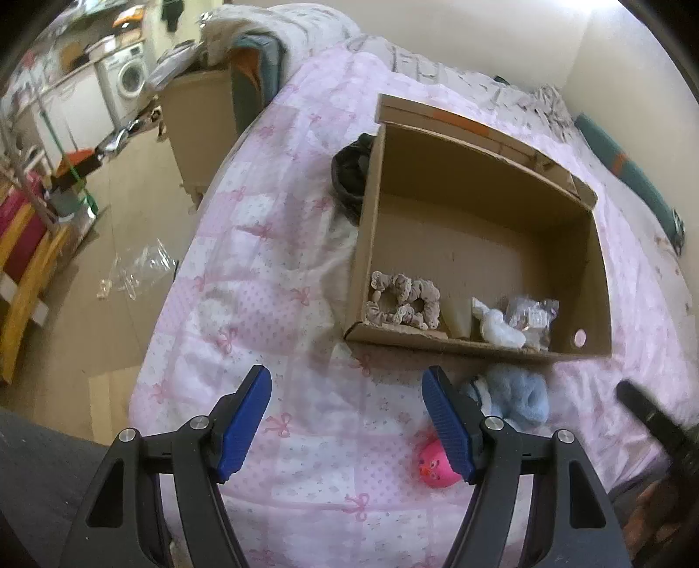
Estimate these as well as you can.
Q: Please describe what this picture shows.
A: The picture shows a gripper with blue-padded fingers above a bed with a pale pink patterned cover, on which an open cardboard box holds a few small items and other soft objects lie nearby.
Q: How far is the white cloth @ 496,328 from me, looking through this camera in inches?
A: About 9 in.
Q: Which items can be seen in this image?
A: The image shows an open cardboard box, a beige scrunched ring, a round pink object, a blue-grey plush item, a patterned bed cover, clear plastic on the floor and a white washing machine.
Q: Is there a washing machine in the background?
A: Yes, a white front-loading washing machine is visible in the background.
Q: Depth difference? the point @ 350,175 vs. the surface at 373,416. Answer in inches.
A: About 4 in.
